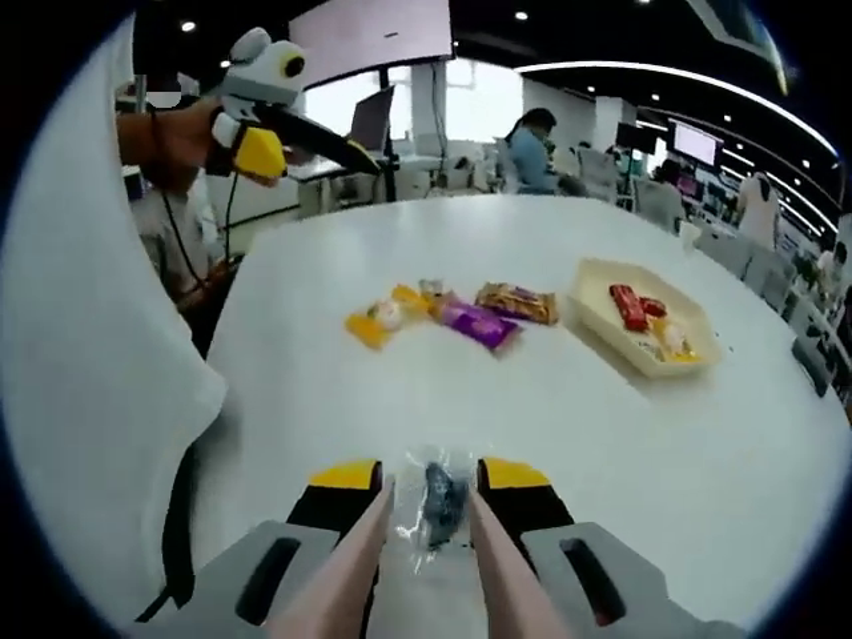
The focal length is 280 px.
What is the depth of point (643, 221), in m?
0.712
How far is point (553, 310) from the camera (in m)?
0.262
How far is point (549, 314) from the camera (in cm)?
25.8
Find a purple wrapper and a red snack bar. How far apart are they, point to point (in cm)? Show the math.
Purple wrapper: at (471, 320), depth ≈ 24.2 cm
Red snack bar: at (629, 302), depth ≈ 26.5 cm
Offset across the image ≈ 19.3 cm
Depth offset = 26.5 − 24.2 = 2.3 cm
Distance = √(offset across the image² + depth offset²) = √(19.3² + 2.3²) = 19.4 cm
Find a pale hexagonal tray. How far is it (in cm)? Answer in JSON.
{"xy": [595, 273], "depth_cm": 31.9}
